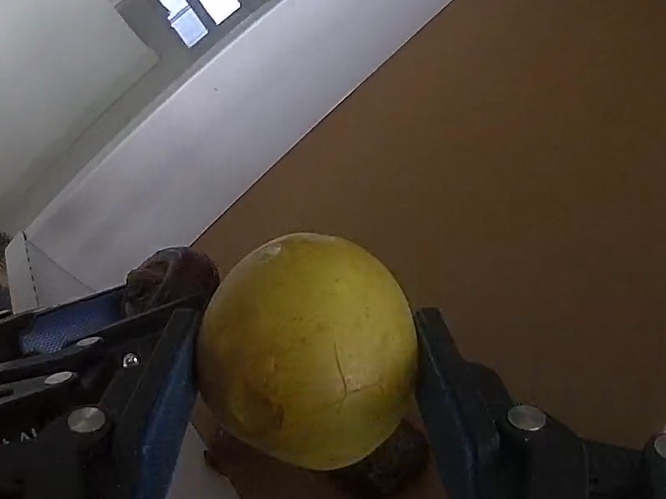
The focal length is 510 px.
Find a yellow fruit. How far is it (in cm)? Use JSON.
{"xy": [306, 355], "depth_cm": 8.9}
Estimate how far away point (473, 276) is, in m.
0.24
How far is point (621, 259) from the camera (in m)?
0.20
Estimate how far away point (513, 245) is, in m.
0.23
